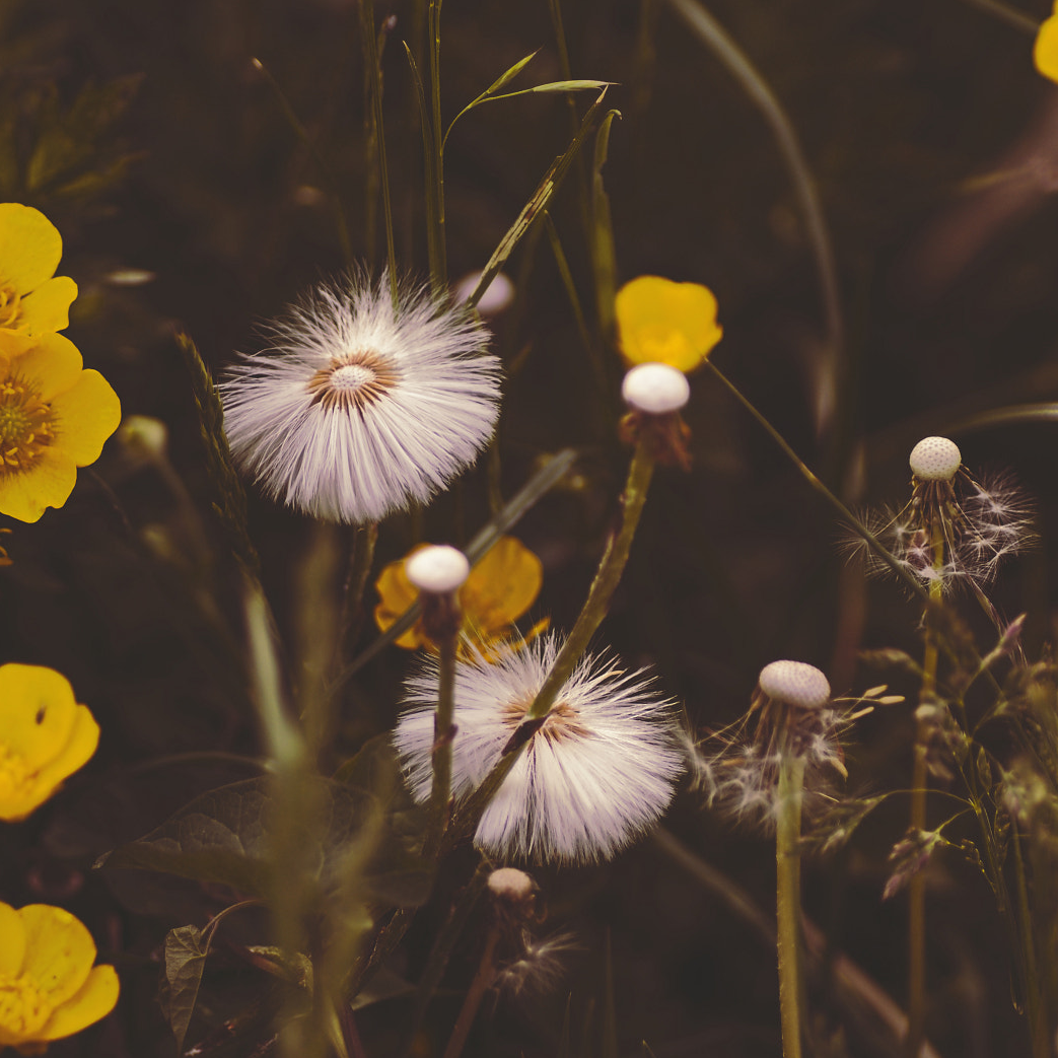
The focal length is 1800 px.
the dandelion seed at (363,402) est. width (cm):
4
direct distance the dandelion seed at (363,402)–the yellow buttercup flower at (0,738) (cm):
7
